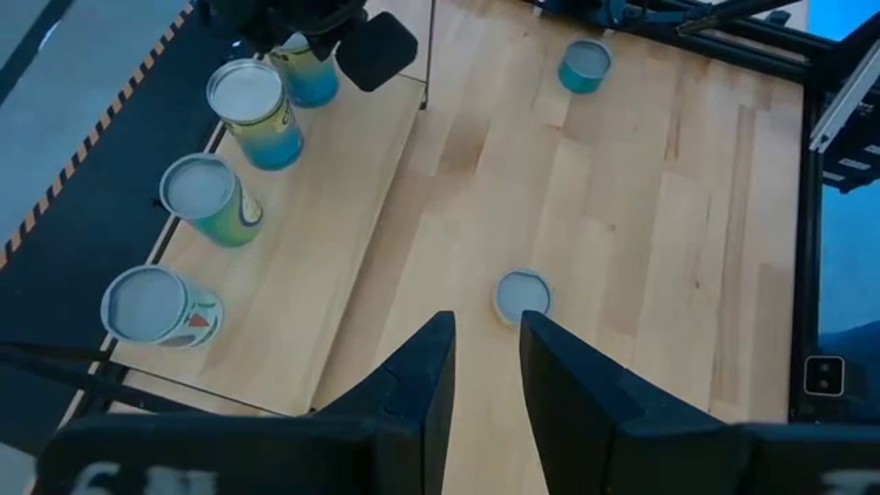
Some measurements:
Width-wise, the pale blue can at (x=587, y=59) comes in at 0.060 metres.
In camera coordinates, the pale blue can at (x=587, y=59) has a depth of 0.589 metres.
